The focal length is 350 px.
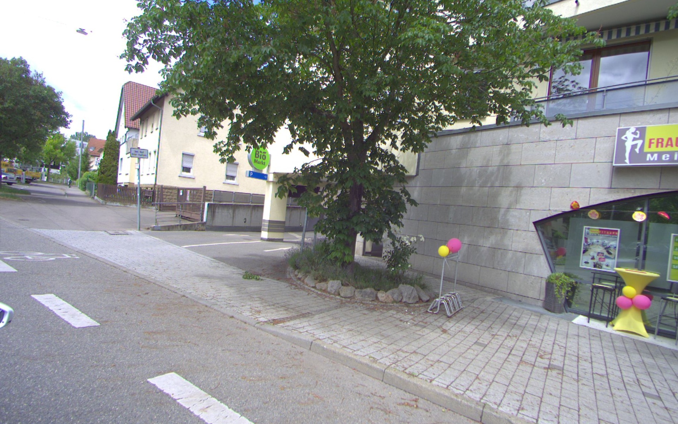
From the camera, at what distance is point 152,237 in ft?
38.2

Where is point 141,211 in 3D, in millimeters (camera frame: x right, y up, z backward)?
(-12633, 597, -22091)

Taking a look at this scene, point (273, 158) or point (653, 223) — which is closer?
point (653, 223)

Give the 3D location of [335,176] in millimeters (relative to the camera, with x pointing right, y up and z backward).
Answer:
(-94, 876, -7066)

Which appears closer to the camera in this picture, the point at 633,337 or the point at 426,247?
the point at 633,337

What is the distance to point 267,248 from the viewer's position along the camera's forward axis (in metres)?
12.8

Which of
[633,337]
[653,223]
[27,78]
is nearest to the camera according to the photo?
[633,337]

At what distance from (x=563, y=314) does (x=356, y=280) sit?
4497 millimetres

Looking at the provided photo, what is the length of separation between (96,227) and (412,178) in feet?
36.9

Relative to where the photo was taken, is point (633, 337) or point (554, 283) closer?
point (633, 337)

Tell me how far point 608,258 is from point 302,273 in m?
6.59

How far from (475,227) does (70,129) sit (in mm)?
24445

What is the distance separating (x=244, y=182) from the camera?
92.7 feet

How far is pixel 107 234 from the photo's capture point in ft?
37.1

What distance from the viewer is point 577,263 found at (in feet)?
25.4

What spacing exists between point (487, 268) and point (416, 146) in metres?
4.40

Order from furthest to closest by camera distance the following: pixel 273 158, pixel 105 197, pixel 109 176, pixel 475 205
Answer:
pixel 109 176 > pixel 105 197 > pixel 273 158 > pixel 475 205

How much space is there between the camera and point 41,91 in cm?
1878

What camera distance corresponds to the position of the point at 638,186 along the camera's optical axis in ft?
22.8

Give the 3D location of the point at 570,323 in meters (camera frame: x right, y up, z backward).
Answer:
(4.48, -1.91, -6.78)

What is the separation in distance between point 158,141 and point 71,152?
65.0 metres

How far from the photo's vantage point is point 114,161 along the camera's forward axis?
3740 cm

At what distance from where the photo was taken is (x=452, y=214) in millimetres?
9972
